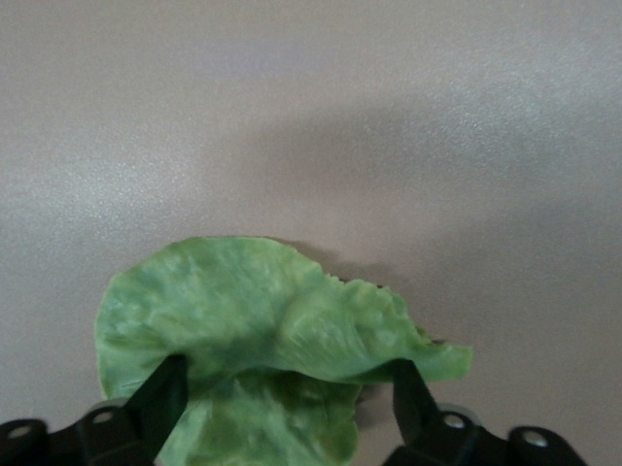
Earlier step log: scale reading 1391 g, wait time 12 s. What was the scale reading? 1391 g
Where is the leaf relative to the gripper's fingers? The leaf is between and around the two black gripper fingers.
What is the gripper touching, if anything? A green lettuce leaf
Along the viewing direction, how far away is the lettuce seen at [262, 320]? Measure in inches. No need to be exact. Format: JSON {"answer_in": 5}
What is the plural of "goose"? Geese
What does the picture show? A crumpled green leaf, like lettuce, sits at the black fingers of a gripper above a plain greyish-beige surface.
